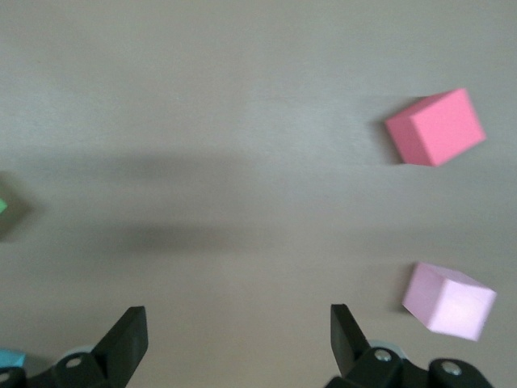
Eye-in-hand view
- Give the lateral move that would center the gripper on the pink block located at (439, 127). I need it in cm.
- Maybe 19.5 cm right.
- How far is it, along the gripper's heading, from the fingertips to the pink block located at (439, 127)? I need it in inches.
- 6.5 in from the fingertips.
